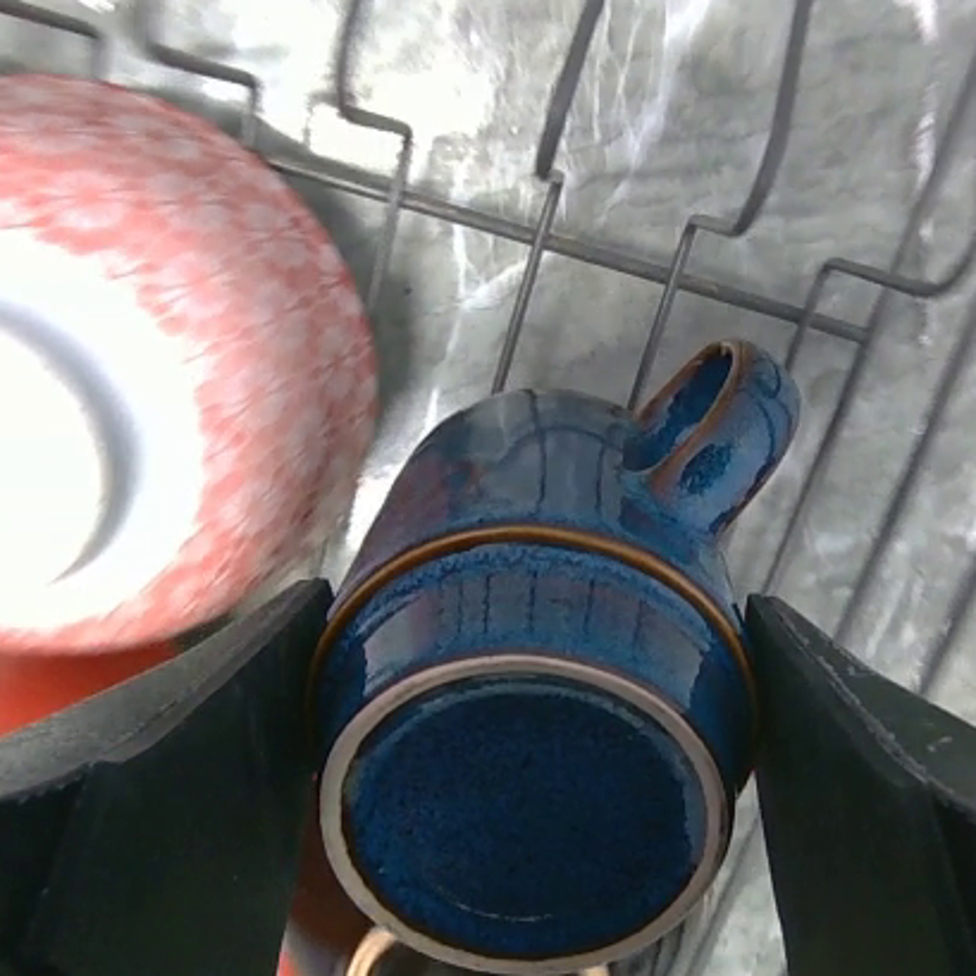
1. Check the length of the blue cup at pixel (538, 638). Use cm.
approximately 8.9 centimetres
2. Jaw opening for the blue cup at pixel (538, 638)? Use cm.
approximately 5.6 centimetres
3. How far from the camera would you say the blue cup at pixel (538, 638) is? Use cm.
approximately 10.6 centimetres
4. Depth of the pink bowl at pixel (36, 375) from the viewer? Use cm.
approximately 14.1 centimetres
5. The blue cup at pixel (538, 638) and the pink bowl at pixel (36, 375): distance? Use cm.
approximately 9.2 centimetres
